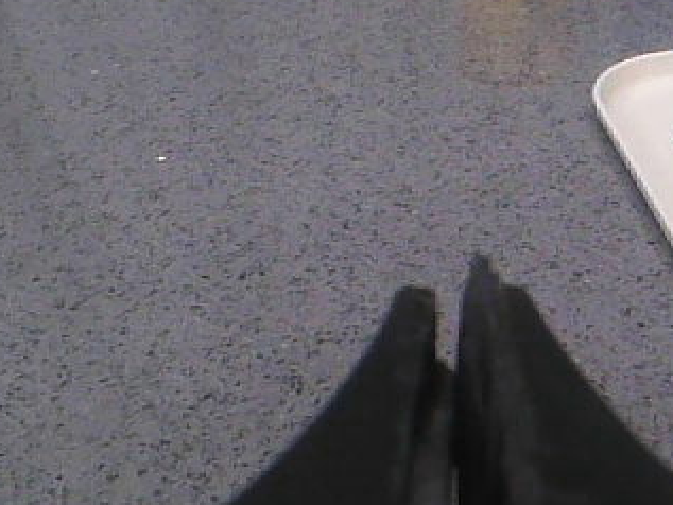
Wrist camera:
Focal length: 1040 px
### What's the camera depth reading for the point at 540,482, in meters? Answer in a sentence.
In camera coordinates, the point at 540,482 has a depth of 0.078 m.

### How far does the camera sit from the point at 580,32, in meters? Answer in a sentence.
Looking through the camera, the point at 580,32 is about 0.516 m away.

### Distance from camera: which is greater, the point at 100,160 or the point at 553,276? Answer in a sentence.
Of the two, the point at 100,160 and the point at 553,276, the farther is the point at 100,160.

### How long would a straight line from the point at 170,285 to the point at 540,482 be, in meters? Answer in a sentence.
The distance separating the point at 170,285 and the point at 540,482 is roughly 0.330 m.

